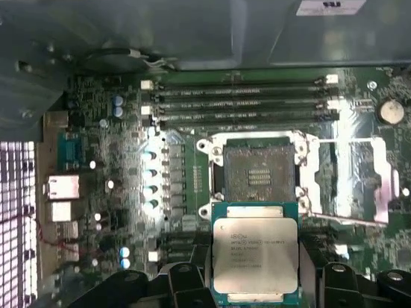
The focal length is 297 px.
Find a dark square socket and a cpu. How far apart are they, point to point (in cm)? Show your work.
Dark square socket: pixel (259, 171), depth ≈ 24.6 cm
Cpu: pixel (256, 253), depth ≈ 15.0 cm
Gap in the image plane ≈ 3.1 cm
Depth gap = 24.6 - 15.0 = 9.6 cm
Straight-line distance = sqrt(gap in the image plane^2 + depth gap^2) = sqrt(3.1^2 + 9.6^2) = 10.1 cm
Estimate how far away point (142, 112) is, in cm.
23.3
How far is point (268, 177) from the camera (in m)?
0.245
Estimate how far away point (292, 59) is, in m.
0.235
